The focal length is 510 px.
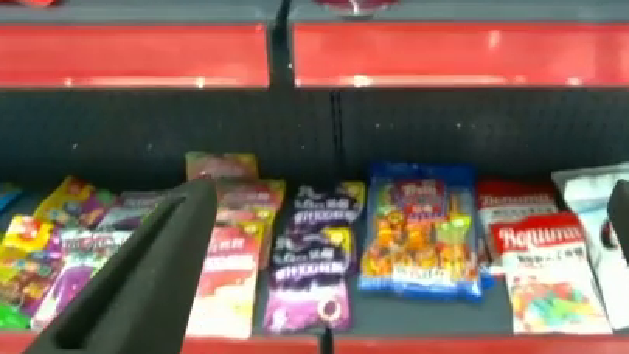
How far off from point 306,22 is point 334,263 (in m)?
0.391

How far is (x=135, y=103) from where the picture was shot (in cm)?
76.5

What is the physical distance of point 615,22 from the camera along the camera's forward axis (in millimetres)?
318

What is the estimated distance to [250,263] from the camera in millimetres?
667

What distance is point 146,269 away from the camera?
0.098 m

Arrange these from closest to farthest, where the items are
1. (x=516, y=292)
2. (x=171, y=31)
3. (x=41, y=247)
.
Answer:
(x=171, y=31), (x=516, y=292), (x=41, y=247)

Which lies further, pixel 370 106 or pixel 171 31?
pixel 370 106

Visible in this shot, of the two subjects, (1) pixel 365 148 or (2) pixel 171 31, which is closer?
(2) pixel 171 31

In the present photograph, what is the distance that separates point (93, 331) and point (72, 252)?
2.316 ft

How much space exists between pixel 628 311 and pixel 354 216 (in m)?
0.377

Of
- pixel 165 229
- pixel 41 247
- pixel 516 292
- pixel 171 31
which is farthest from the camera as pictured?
pixel 41 247

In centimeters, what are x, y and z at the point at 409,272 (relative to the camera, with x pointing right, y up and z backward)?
(12.0, -12.1, -62.8)

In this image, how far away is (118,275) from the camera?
9.7 centimetres

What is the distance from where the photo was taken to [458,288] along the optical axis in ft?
1.997

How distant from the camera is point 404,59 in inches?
13.40

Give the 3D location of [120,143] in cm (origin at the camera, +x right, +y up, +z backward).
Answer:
(-28.8, 4.7, -81.3)

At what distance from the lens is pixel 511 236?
2.121 feet

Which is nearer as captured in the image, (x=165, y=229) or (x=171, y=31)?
(x=165, y=229)

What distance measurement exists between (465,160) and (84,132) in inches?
22.45

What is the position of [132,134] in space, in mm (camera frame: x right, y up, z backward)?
(-265, 60, -800)

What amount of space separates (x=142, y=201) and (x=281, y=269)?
27.4cm

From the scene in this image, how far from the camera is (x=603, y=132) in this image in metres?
0.713
